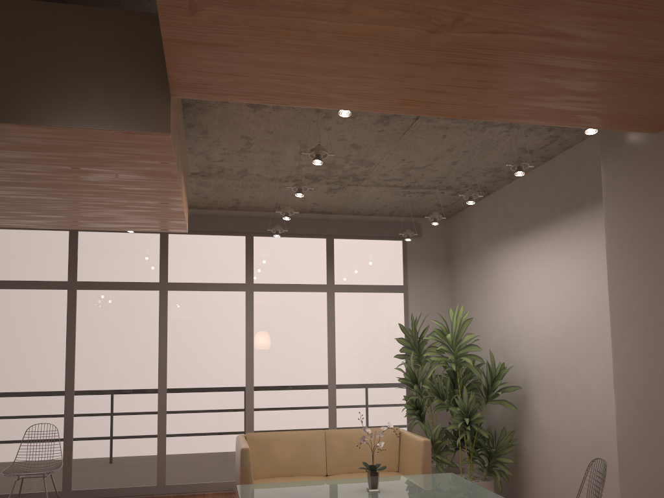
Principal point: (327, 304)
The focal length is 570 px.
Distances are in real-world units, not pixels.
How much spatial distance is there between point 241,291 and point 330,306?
1.12 meters

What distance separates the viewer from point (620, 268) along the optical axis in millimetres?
3428

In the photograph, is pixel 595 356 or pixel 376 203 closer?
pixel 595 356

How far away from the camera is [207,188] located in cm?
614

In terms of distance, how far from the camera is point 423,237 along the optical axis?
7.57 metres

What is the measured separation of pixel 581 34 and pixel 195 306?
18.0ft

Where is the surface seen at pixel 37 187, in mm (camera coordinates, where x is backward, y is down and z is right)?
(-3420, -698, -1736)

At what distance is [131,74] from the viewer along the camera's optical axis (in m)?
2.61

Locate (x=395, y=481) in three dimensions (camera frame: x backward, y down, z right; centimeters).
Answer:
(-469, 145, 55)

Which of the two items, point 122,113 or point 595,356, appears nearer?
point 122,113

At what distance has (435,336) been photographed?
19.2ft

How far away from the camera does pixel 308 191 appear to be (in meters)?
6.30

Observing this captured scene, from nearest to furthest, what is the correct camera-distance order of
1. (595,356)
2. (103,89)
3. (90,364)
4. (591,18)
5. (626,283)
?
(591,18)
(103,89)
(626,283)
(595,356)
(90,364)

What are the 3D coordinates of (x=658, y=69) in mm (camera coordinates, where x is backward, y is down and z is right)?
(-2434, -1002, 1407)

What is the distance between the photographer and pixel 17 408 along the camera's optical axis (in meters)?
6.40

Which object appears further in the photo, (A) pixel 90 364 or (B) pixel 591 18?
(A) pixel 90 364

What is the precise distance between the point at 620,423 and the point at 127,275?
213 inches

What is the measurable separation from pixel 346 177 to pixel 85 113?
3529 mm

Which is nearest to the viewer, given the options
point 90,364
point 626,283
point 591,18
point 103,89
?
point 591,18

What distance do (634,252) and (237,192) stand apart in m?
4.19

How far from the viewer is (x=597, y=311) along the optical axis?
470 centimetres

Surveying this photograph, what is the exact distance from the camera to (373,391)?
724 cm

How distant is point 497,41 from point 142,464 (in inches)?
234
